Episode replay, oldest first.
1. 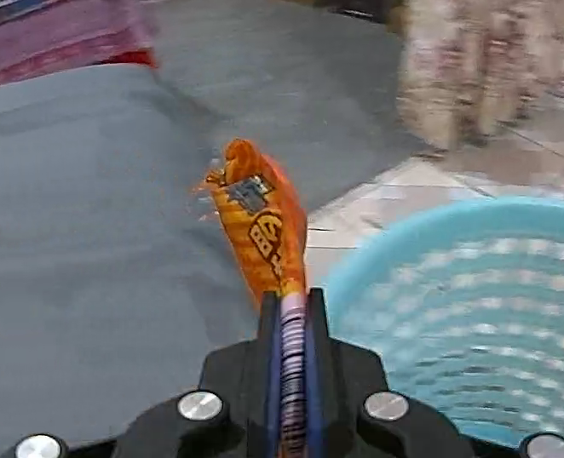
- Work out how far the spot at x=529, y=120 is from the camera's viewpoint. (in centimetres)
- It's roughly 135.5 centimetres from the lens.
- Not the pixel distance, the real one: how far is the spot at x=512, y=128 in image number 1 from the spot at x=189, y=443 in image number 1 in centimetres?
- Looks like 144.2 centimetres.
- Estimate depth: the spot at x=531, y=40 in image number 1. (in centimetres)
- The camera is 112.9 centimetres from the spot at x=531, y=40 in image number 1.
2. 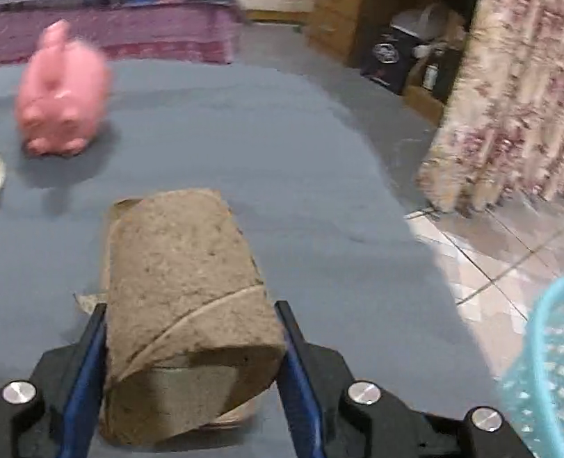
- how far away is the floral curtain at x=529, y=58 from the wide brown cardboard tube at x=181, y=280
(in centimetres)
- Roughly 119.6 centimetres.
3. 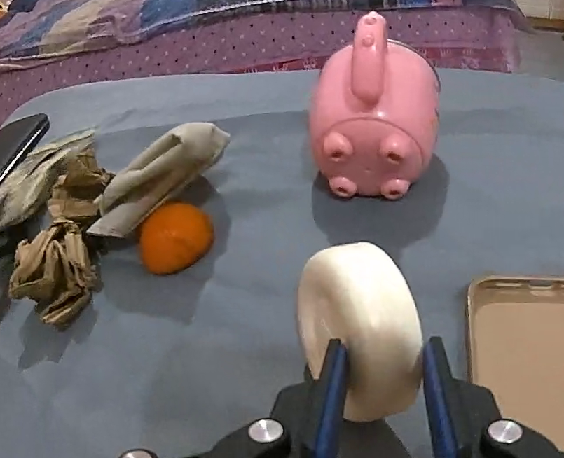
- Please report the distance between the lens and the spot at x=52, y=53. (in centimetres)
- It's about 98.7 centimetres away.
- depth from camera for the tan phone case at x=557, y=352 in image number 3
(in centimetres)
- The tan phone case at x=557, y=352 in image number 3 sits about 14.3 centimetres away.
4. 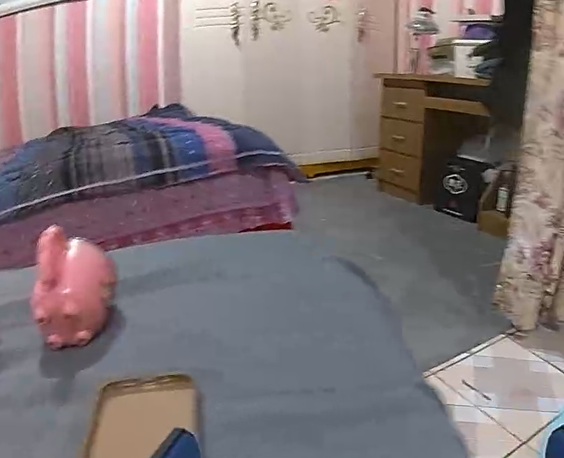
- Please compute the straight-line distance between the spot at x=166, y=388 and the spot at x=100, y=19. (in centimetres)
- Roughly 313.8 centimetres.
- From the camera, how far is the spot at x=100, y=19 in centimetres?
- It's about 263.6 centimetres away.
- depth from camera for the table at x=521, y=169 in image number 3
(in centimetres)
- Around 23.9 centimetres.
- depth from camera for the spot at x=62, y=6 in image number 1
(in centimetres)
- It's roughly 112.5 centimetres from the lens.
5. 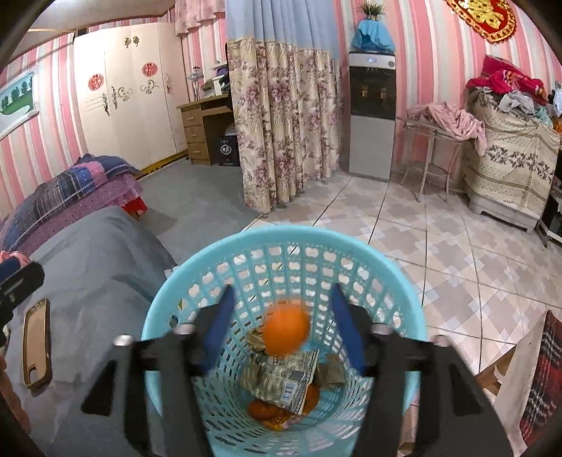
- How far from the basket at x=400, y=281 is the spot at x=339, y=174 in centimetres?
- Roughly 163.8 centimetres in a straight line.
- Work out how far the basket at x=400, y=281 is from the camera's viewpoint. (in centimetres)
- Close to 17.4 centimetres.
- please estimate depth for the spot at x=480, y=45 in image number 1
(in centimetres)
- Around 105.0 centimetres.
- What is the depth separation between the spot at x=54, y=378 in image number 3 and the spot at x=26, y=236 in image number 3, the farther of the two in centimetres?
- 7.5 centimetres farther.
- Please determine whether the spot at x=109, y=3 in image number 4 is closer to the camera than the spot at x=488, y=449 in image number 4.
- no
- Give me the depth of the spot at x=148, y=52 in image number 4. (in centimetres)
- About 287.0 centimetres from the camera.
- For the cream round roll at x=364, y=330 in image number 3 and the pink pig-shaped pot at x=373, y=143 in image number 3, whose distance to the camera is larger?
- The pink pig-shaped pot is further.
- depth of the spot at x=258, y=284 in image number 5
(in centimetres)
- That's 29.3 centimetres.
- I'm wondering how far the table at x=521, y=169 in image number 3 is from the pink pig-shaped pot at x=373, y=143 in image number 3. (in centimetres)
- I'd say 10.8 centimetres.
